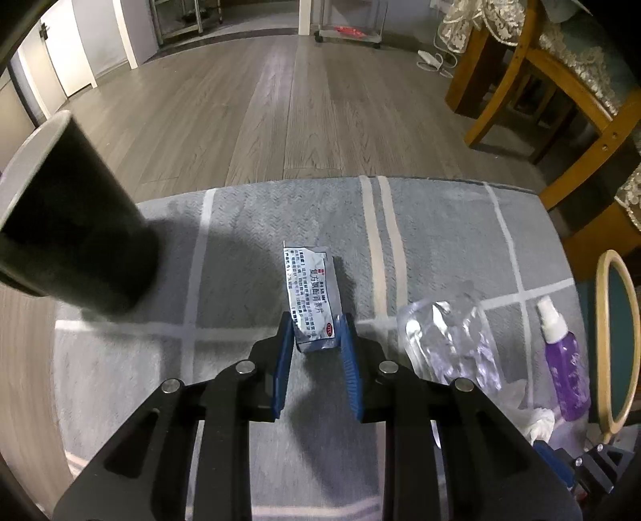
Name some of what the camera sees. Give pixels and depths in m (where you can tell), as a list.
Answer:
- grey checked cloth (248, 225): 0.159 m
- small white printed sachet (309, 286): 0.122 m
- tall black bin (71, 225)

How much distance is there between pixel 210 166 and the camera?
0.488m

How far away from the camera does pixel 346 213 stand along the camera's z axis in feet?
0.548

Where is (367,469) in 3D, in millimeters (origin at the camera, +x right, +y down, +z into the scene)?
(29, 121, 104)

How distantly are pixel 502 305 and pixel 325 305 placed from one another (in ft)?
0.459

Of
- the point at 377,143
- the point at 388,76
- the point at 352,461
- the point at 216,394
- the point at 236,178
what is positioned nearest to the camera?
the point at 216,394

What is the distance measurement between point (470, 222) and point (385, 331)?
119 mm

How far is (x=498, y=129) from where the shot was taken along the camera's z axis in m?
0.682

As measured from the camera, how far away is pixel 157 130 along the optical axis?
0.557 metres

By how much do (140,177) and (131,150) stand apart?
168mm

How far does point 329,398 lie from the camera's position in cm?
12.2

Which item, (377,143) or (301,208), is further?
(377,143)

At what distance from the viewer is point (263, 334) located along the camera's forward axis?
0.133 meters

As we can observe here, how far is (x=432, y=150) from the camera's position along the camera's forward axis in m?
0.553

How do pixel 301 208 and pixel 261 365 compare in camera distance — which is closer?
pixel 261 365

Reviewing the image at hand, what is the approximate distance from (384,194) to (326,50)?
113.3cm

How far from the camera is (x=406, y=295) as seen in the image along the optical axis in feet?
0.482

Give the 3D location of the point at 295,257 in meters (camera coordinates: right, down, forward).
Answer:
(-0.011, -0.002, 0.127)
